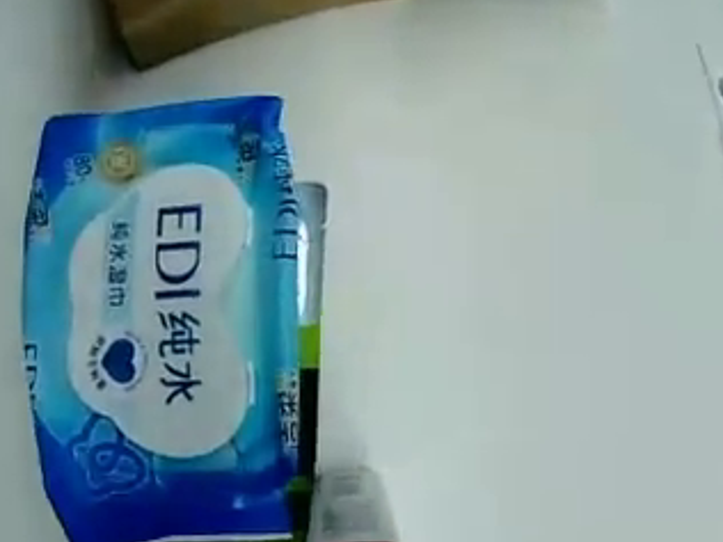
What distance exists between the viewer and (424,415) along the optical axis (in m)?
0.20

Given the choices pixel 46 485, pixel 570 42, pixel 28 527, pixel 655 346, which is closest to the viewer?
pixel 46 485

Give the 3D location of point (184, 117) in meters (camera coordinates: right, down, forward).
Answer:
(-0.068, -0.064, 0.177)

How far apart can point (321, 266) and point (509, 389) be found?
102 millimetres

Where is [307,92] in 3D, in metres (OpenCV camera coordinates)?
(-0.025, -0.088, 0.225)

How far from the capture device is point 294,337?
170mm

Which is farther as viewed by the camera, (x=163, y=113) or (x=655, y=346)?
(x=655, y=346)

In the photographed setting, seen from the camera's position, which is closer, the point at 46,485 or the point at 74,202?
the point at 46,485

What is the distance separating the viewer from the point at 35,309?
0.538ft

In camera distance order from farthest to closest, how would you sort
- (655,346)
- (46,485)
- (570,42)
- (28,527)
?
(570,42), (655,346), (28,527), (46,485)

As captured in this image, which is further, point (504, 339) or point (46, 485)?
point (504, 339)

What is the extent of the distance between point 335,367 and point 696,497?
23.2 centimetres

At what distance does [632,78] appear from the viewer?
0.26 m

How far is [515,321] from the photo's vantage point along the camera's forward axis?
0.715 feet

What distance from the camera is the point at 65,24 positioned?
0.714 feet

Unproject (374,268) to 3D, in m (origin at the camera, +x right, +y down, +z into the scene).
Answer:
(0.006, -0.001, 0.213)

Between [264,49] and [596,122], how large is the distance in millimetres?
181

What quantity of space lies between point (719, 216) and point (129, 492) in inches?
14.03

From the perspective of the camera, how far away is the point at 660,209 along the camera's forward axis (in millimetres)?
244

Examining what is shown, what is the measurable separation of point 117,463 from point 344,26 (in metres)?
0.23

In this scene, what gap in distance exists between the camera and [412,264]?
21.6 cm

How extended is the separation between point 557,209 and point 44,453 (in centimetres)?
25.7

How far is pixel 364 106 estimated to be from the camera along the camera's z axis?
227mm
